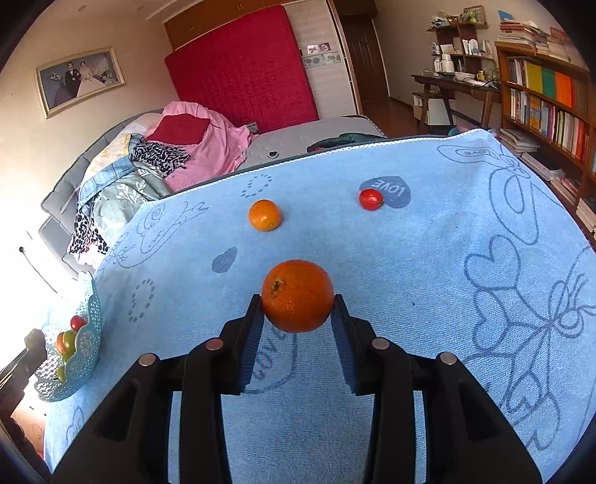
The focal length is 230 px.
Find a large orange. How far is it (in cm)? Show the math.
Pixel: (297, 295)
Edges: (260, 296), (334, 296)
Span in the image = 334 - 260 = 74 px
Real span ≈ 3.5 cm
Depth = focal length · real span / span in the image = 230 · 3.5 / 74 = 10.9 cm
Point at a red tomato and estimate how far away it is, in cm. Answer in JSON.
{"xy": [370, 199], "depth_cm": 23.7}
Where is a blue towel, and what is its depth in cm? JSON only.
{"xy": [428, 261], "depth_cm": 18.1}
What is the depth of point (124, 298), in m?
0.251
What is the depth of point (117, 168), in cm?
84.0
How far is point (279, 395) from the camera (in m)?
0.140
